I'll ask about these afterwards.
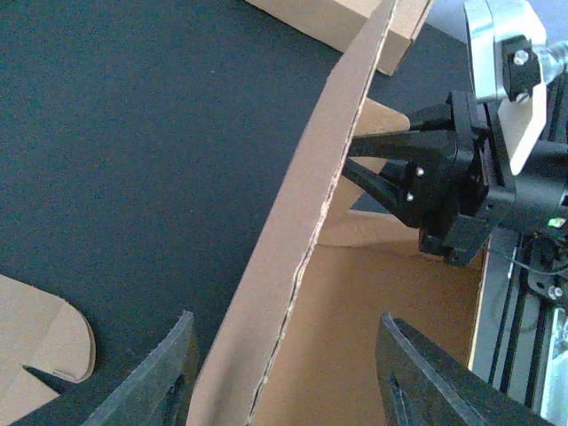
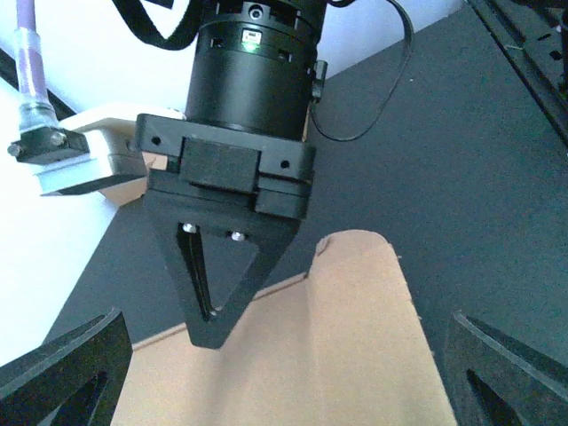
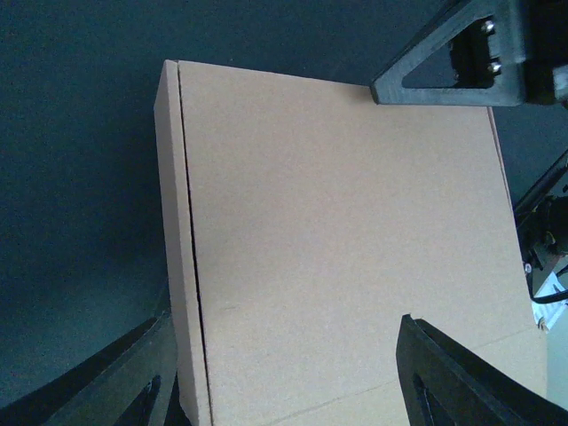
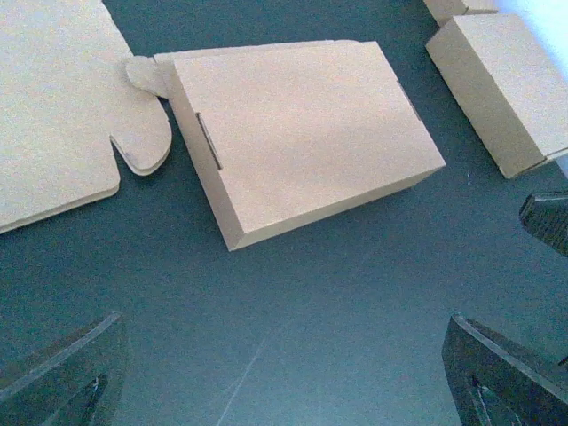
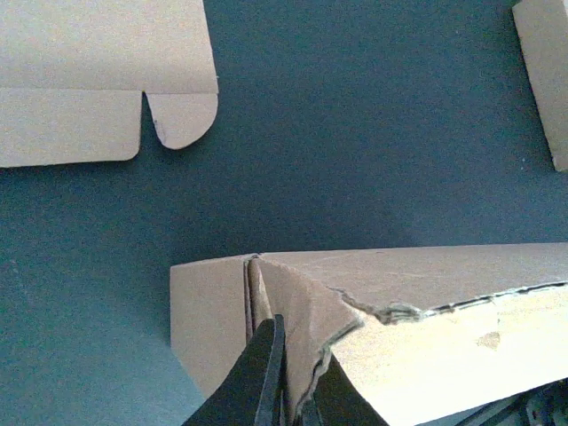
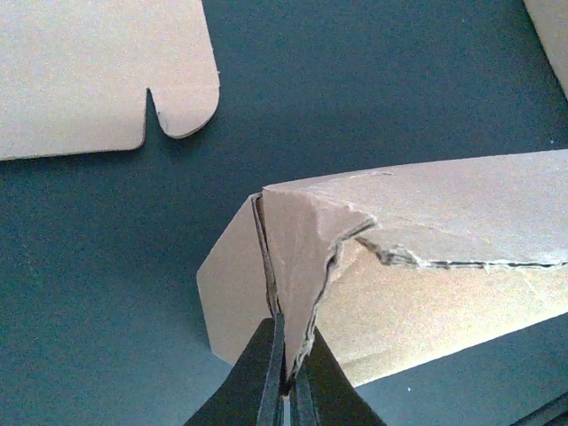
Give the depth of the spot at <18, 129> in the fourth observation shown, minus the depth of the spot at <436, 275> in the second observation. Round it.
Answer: 6 cm.
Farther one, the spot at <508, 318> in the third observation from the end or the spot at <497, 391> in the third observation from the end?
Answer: The spot at <508, 318> in the third observation from the end.
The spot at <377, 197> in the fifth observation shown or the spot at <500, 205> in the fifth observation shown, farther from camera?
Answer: The spot at <500, 205> in the fifth observation shown.
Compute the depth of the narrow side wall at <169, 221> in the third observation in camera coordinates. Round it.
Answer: ~18 cm.
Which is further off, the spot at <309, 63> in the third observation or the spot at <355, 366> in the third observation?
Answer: The spot at <309, 63> in the third observation.
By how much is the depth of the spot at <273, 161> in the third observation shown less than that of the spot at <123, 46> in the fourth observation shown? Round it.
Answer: 20 cm.
